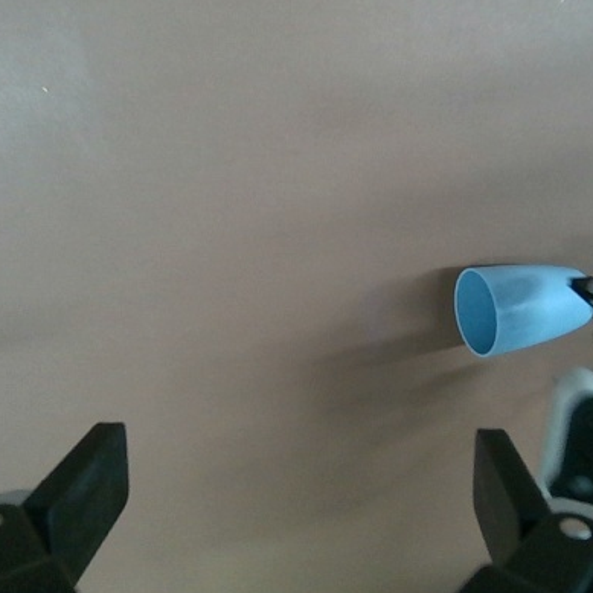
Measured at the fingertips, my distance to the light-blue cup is 0.363 metres.
